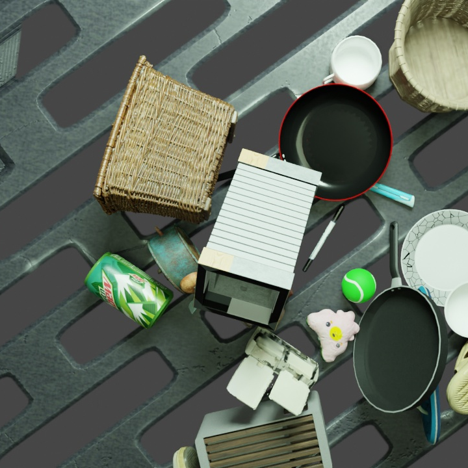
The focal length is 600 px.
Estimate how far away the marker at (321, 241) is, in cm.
115.0
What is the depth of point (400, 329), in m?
1.082
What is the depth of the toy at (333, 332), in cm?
114.5
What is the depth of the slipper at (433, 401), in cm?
112.5
